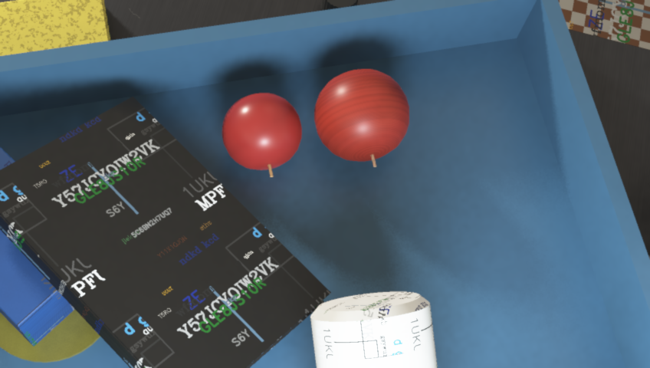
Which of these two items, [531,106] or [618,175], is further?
[531,106]

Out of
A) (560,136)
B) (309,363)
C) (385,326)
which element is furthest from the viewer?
(560,136)

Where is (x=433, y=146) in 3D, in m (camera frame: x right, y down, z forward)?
(0.093, -0.032, 0.849)

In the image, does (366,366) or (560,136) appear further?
(560,136)

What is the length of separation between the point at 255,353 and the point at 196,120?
0.759 feet

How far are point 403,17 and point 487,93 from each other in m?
0.113

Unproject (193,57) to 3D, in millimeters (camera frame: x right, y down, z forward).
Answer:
(-106, -103, 802)

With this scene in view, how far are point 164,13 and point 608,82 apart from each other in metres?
0.401

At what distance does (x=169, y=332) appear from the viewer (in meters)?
0.681

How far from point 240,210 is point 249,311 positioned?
87 mm

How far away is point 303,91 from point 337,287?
17.7 cm

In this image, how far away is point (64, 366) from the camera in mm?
750

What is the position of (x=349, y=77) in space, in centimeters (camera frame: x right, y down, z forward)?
(1.9, -8.4, 78.6)

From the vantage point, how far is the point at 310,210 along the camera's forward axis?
816 millimetres

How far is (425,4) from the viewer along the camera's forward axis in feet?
2.681

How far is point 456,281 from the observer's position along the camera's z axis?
80.4 centimetres

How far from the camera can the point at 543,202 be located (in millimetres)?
838

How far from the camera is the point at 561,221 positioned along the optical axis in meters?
0.833

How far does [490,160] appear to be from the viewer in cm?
84.9

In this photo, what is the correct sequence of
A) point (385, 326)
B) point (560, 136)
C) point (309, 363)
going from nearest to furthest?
point (385, 326) → point (309, 363) → point (560, 136)

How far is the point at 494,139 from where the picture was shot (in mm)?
857

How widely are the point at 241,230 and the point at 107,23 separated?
23.2 centimetres
